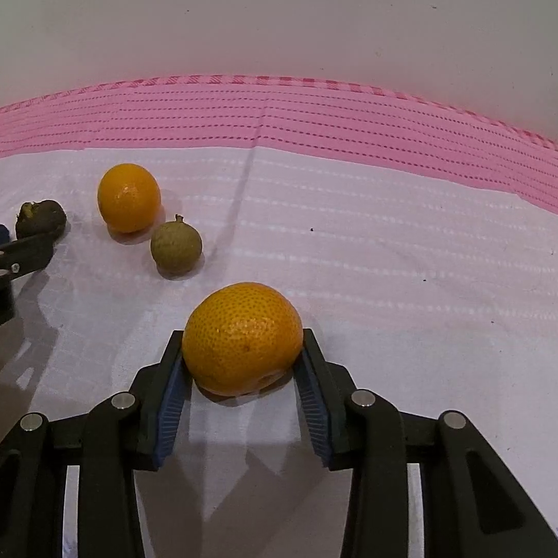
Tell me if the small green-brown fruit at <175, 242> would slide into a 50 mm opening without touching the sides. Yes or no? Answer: Yes
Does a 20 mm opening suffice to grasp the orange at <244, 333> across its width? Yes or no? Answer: No
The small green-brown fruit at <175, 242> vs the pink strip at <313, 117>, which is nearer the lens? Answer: The small green-brown fruit
